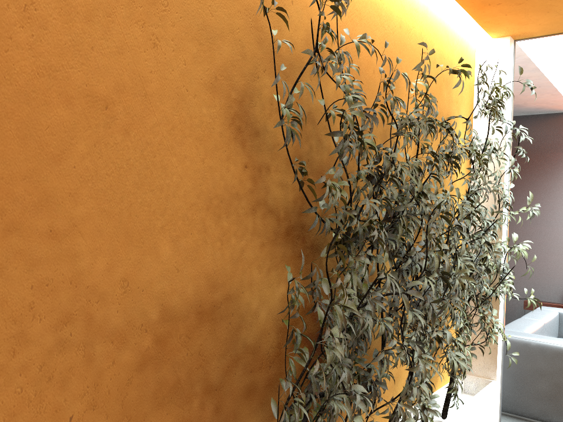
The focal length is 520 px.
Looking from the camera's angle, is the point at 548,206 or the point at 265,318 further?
the point at 548,206

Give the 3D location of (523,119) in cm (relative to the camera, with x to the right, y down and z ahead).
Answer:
(317, -119, 686)

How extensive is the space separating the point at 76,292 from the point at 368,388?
4.77ft

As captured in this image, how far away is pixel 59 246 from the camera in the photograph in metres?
1.39

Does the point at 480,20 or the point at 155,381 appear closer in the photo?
the point at 155,381

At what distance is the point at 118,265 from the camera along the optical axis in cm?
154

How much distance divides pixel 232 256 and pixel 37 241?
2.47ft

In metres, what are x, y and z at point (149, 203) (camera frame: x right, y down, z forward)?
(-0.41, -0.02, 1.62)

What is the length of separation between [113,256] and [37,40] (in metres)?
0.62

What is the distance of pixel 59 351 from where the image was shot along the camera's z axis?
140 centimetres

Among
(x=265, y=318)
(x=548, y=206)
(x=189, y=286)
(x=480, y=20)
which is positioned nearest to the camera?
(x=189, y=286)

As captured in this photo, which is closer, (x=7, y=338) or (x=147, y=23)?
(x=7, y=338)

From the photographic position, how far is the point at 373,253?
9.31 ft

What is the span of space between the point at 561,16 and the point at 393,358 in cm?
258

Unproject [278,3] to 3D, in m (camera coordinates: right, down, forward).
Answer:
(-0.01, -0.84, 2.11)

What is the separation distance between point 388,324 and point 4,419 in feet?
4.32

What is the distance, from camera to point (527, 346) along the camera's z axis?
13.9ft

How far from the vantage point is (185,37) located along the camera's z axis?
1.72m

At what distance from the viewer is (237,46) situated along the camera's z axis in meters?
1.92

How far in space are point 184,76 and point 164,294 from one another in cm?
72

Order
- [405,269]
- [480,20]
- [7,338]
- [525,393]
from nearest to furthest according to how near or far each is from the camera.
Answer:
[7,338] < [405,269] < [480,20] < [525,393]

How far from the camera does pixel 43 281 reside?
1.36 metres

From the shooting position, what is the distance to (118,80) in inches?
59.8
